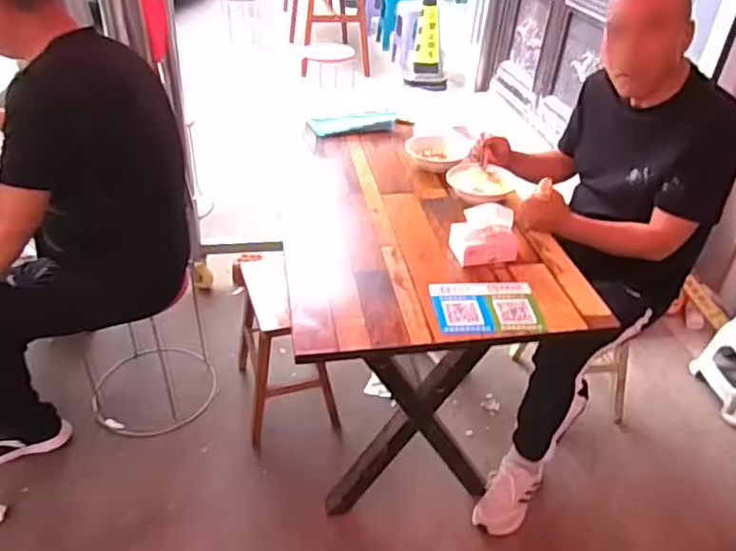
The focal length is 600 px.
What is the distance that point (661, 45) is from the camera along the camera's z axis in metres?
1.249

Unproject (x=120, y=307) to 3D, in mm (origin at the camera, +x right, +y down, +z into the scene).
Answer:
(-660, 85, 1590)

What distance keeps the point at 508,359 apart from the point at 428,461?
577mm

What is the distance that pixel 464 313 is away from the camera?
3.652ft

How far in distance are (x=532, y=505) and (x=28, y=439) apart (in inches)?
55.31

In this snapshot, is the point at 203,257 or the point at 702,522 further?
the point at 203,257

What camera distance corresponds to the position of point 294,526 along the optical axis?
5.003ft

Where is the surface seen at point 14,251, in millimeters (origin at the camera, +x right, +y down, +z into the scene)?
(-791, -54, 1336)

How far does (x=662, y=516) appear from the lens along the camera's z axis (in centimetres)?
149.7

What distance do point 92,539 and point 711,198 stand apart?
171.8cm

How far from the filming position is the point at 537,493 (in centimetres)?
163.7

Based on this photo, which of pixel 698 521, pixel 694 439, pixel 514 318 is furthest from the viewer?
pixel 694 439

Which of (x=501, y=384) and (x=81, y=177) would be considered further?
(x=501, y=384)

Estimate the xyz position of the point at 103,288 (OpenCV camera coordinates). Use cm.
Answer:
(-68.4, 3.3, 154.2)

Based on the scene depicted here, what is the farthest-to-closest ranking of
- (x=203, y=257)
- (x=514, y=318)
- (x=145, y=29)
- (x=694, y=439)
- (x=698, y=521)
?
1. (x=203, y=257)
2. (x=694, y=439)
3. (x=145, y=29)
4. (x=698, y=521)
5. (x=514, y=318)

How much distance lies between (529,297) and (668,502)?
0.794m

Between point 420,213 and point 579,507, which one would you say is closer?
point 420,213

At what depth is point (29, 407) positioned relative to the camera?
163.4 cm

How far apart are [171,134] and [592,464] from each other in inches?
57.55

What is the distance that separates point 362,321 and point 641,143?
0.873 meters

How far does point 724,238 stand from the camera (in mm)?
2212

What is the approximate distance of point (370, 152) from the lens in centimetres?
167.4

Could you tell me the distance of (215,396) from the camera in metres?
1.904
